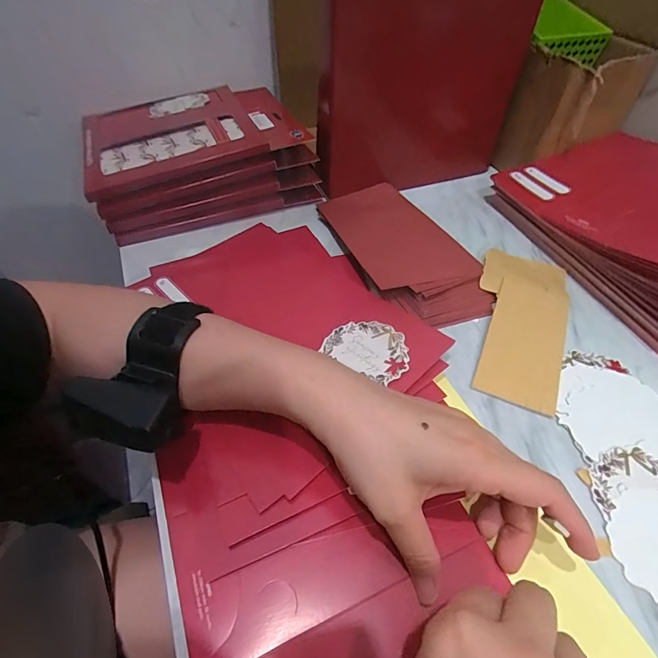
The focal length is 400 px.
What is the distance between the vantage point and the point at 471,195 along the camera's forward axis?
1.656 feet

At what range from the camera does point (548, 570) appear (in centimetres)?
23.5

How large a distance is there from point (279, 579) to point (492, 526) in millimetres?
130

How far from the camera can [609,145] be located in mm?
476

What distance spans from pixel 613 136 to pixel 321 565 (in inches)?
22.54

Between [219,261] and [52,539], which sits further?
[219,261]

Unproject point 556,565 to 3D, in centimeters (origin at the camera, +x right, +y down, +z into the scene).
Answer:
(13.5, 14.0, 23.7)

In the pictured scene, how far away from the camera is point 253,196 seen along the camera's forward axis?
442 millimetres

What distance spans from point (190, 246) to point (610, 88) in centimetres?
49.3

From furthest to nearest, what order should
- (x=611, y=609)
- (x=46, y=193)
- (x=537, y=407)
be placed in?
1. (x=46, y=193)
2. (x=537, y=407)
3. (x=611, y=609)

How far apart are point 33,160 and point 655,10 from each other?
0.75 meters

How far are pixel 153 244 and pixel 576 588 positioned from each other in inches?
18.08

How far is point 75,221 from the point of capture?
1.942 ft

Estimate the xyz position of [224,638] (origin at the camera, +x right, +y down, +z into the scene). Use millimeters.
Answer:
(-55, 163, 210)

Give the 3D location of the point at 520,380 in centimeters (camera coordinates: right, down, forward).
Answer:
(15.3, 4.1, 31.9)

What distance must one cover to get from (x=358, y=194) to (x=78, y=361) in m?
0.34

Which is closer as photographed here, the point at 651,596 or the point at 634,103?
the point at 651,596

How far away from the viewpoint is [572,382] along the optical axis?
31.8 centimetres

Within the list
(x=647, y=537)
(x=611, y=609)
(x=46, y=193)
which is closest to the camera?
(x=611, y=609)

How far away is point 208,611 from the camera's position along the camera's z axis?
21.7cm

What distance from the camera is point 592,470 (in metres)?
0.27

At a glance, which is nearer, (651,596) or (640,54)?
(651,596)

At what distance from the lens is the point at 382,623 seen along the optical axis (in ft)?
0.71
